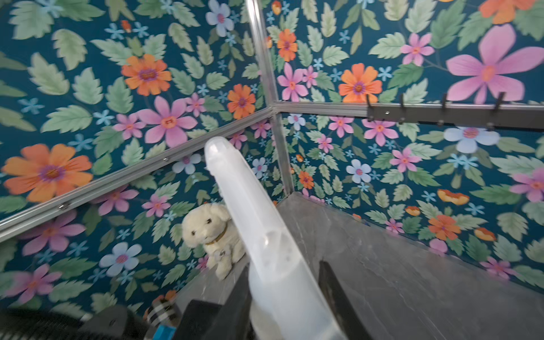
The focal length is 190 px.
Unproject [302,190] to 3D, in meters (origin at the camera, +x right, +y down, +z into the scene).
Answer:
(0.104, 0.111, 0.917)

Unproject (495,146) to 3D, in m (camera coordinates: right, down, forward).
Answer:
(0.453, -0.037, 0.403)

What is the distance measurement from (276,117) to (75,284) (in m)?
0.752

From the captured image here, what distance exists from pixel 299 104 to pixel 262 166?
29.2 centimetres

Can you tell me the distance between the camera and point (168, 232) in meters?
0.606

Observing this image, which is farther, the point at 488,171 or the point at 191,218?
the point at 191,218

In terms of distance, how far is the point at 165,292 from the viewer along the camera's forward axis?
0.636 meters

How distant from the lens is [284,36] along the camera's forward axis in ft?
2.051

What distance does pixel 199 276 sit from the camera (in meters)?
0.616

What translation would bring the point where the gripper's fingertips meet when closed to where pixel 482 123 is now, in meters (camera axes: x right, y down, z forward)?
(0.408, -0.131, 0.291)

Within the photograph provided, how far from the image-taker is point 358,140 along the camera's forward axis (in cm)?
61.2

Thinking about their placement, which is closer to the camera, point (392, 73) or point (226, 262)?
point (392, 73)

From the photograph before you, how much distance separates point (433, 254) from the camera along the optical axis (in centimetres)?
54.9

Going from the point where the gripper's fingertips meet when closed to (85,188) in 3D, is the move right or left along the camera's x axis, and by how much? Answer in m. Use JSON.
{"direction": "left", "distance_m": 0.435}

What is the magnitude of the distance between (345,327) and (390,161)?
0.598 metres

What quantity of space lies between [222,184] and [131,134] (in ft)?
1.690

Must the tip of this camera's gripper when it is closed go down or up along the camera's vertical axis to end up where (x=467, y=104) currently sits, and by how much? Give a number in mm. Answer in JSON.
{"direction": "up", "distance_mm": 170}

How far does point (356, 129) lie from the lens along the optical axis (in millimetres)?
603

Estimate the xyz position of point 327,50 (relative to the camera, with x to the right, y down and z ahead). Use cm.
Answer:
(13.4, -31.1, 55.3)

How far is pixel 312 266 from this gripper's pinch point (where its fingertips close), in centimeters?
54.4

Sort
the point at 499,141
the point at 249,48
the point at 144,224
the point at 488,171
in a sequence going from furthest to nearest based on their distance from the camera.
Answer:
the point at 249,48, the point at 144,224, the point at 488,171, the point at 499,141

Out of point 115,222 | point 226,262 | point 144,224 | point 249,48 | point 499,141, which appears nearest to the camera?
point 499,141

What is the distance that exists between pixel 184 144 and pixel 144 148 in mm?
98

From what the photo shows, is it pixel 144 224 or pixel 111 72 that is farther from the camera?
pixel 144 224

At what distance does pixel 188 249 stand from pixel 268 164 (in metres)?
0.432

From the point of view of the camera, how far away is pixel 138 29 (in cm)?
44.6

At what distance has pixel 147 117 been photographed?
495 mm
